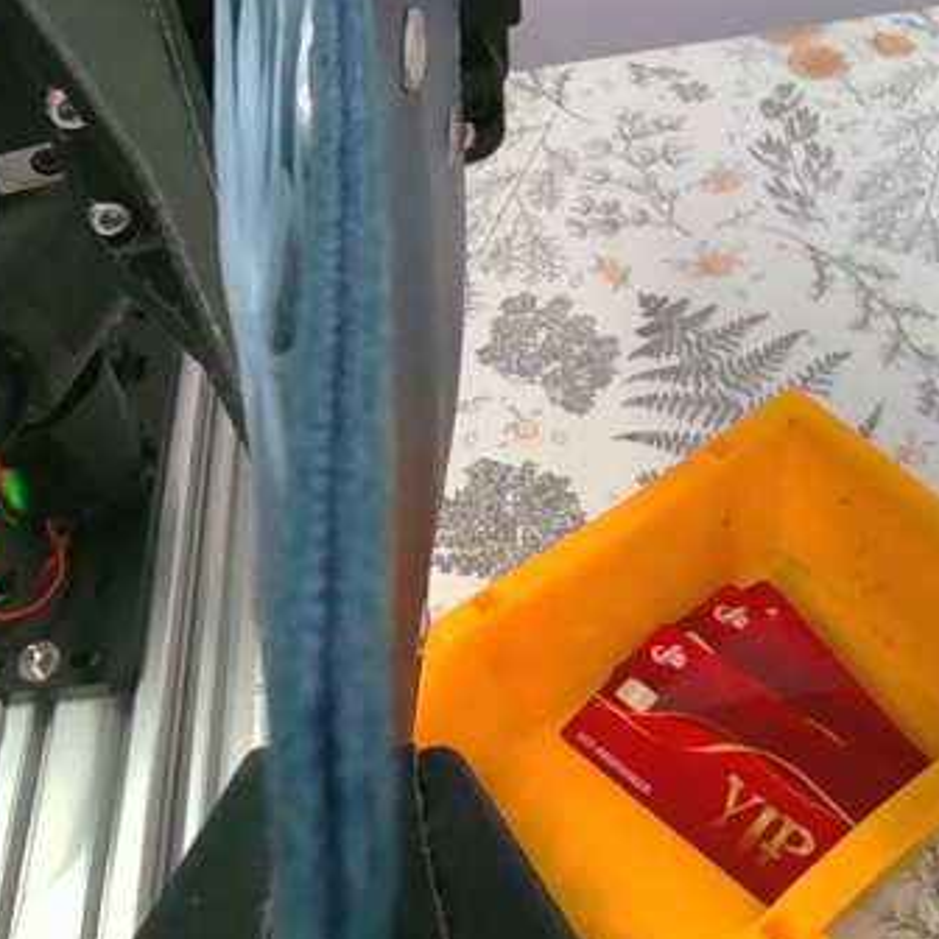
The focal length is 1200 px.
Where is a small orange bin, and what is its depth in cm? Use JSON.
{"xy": [789, 507], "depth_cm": 39.3}
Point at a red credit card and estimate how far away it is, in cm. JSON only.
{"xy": [747, 624], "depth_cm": 39.0}
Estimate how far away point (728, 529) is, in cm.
38.7
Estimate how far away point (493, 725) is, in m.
0.37
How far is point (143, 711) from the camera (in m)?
0.43
